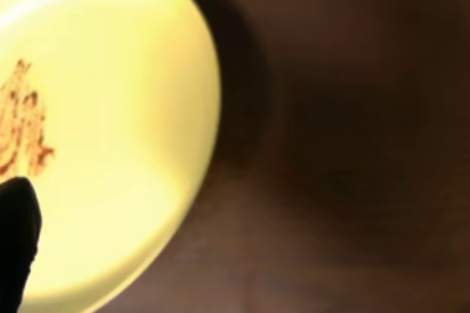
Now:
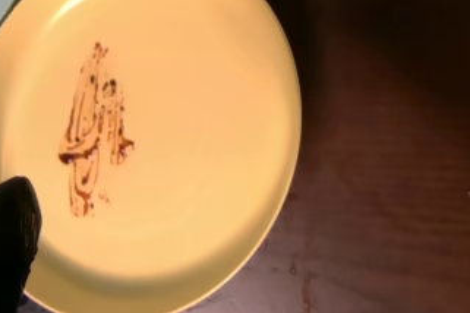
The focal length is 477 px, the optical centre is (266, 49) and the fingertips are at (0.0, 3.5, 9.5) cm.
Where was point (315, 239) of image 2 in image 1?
[253, 238]
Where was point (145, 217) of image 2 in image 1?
[64, 227]
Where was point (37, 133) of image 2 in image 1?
out of view
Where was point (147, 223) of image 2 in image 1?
[66, 233]
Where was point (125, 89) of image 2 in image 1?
[46, 100]
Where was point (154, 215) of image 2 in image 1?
[74, 224]
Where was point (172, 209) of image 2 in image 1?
[93, 214]
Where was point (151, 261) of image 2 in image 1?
[70, 270]
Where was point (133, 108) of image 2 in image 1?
[55, 119]
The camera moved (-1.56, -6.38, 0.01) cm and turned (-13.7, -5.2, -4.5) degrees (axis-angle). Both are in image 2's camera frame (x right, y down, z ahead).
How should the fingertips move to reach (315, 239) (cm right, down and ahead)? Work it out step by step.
In image 1: (253, 238)
Lens distortion: small
With the camera's turn undone = (253, 238) rotated by (13.7, 5.2, 4.5) degrees = (286, 116)
Disparity in y = 116 - 239 = -123 px
Pixels from centre = 116 - 49 = 67 px
Depth = (focal length * move down - pixels from centre * move ahead) / disparity = (477 * (-6.38) - 67 * 0.01) / (-123) = (-3043.26 - 0.67) / (-123) = -3043.93 / (-123) = 24.7 cm
Right of the camera = (x - centre x) * depth / focal length = (315 - 266) * 24.7 / 477 = 2.5 cm
Down from the camera = (y - centre y) * depth / focal length = (239 - 49) * 24.7 / 477 = 9.8 cm
From the fingertips = (right, down, depth) - fingertips = (2.5, 9.8, 24.7) - (0.0, 3.5, 9.5) = (2.5, 6.3, 15.2) cm
If I closed now, would that point be between the fingertips? no
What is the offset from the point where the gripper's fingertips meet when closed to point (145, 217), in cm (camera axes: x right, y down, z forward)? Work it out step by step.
In image 1: (64, 227)
Lens distortion: small
With the camera's turn undone = (64, 227) rotated by (13.7, 5.2, 4.5) degrees = (115, 89)
Disparity in y = 89 - 217 = -128 px
Pixels from centre = 89 - 49 = 40 px
Depth = (focal length * move down - pixels from centre * move ahead) / disparity = (477 * (-6.38) - 40 * 0.01) / (-128) = (-3043.26 - 0.4) / (-128) = -3043.66 / (-128) = 23.8 cm
Right of the camera = (x - centre x) * depth / focal length = (145 - 266) * 23.8 / 477 = -6.0 cm
Down from the camera = (y - centre y) * depth / focal length = (217 - 49) * 23.8 / 477 = 8.4 cm
From the fingertips = (right, down, depth) - fingertips = (-6.0, 8.4, 23.8) - (0.0, 3.5, 9.5) = (-6.0, 4.9, 14.3) cm
If I closed now, would that point be between the fingertips? no
